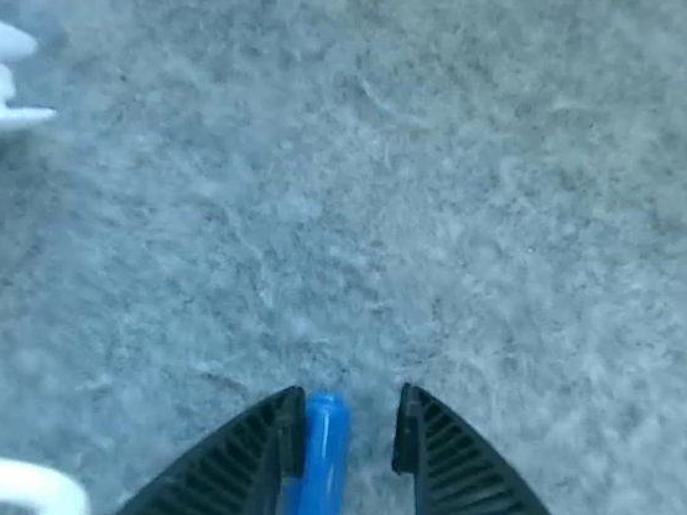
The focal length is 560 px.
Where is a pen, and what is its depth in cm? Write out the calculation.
Pixel: (315, 489)
Edge pixels: (287, 489), (342, 496)
Apparent span = √((342 - 287)² + (496 - 489)²) = 55 px
Real span ≈ 1.3 cm
Distance from the camera = focal length · real span / apparent span = 560 · 1.3 / 55 = 13.2 cm
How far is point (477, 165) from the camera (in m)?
0.14
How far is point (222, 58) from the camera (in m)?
0.15
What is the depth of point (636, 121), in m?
0.14
